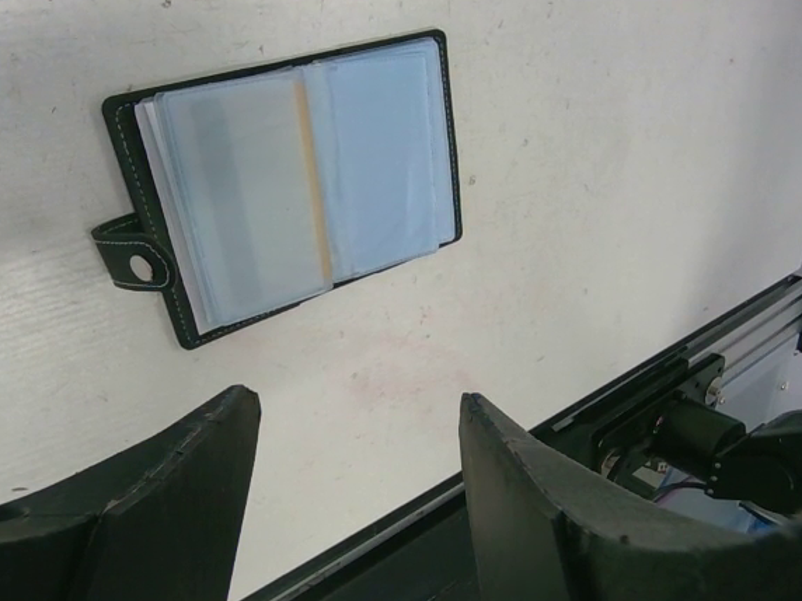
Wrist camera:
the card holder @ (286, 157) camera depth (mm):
248
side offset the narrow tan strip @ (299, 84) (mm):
left 27
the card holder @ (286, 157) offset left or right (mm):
left 33
